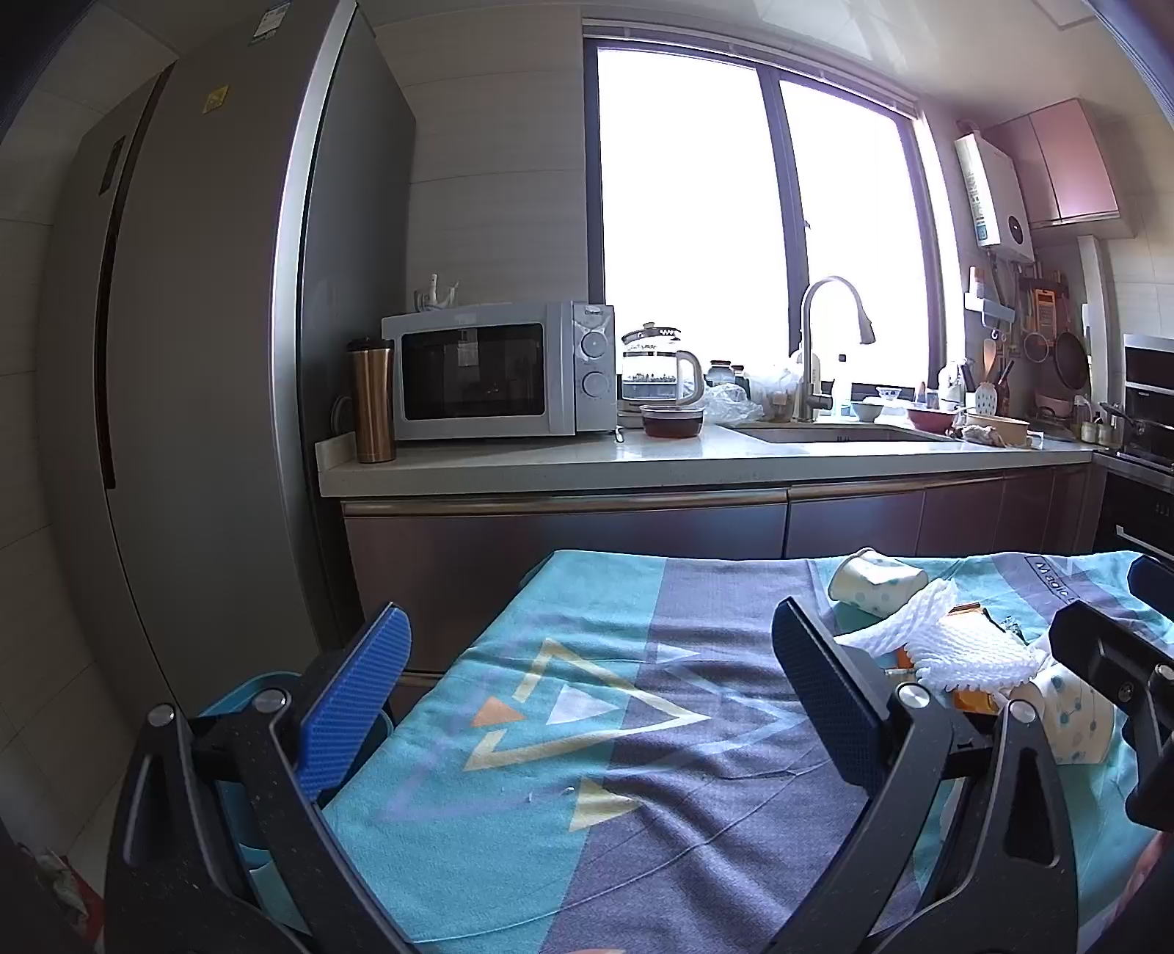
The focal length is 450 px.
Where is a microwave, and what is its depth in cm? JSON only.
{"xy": [532, 369], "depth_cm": 79.6}
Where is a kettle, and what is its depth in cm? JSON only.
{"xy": [654, 365], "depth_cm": 108.4}
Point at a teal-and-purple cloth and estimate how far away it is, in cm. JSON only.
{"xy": [617, 776], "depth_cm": 21.0}
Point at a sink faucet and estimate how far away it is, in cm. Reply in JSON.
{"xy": [813, 398], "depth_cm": 116.7}
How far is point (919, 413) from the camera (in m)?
1.066
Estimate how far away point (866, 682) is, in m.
0.070
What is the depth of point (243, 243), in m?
0.449
